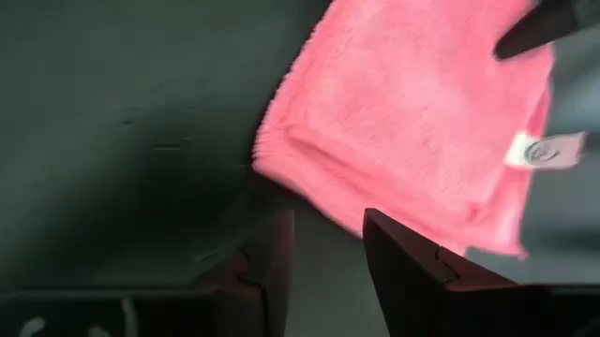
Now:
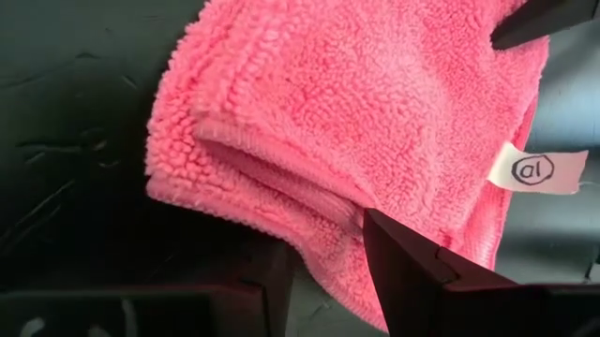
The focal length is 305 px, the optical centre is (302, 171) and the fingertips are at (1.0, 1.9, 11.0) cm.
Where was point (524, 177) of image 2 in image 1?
[537, 157]
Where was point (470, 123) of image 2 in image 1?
[484, 119]
